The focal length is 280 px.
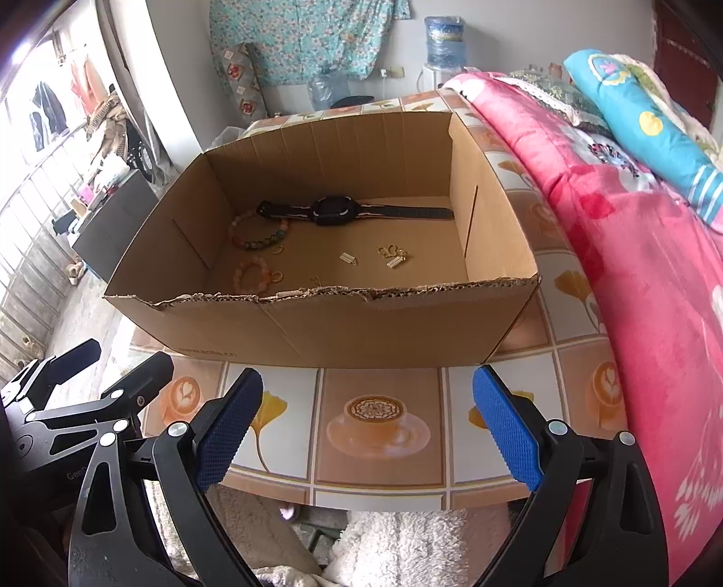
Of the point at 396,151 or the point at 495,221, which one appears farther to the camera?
the point at 396,151

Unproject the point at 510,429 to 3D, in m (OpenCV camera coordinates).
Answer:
(0.046, 0.043, 0.075)

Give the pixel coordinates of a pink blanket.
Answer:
[633,270]

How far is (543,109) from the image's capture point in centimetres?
41.9

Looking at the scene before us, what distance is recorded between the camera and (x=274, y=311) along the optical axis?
0.138 metres

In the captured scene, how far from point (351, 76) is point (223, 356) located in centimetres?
196.9

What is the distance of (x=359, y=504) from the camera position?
0.516 ft

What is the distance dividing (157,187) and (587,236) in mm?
2189

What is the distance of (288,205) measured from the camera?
0.329m

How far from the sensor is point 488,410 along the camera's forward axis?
0.093 m

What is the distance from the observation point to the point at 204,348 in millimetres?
206

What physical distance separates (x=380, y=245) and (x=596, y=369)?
0.243 meters

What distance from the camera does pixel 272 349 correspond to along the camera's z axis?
0.617 feet

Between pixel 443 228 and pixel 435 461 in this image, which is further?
pixel 443 228

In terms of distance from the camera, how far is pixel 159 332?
0.615 ft

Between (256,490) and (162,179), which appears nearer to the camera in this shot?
(256,490)

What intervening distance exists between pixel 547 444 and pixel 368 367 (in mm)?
163

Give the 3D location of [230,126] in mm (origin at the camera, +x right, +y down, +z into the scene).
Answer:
(-977, -1200, 1501)
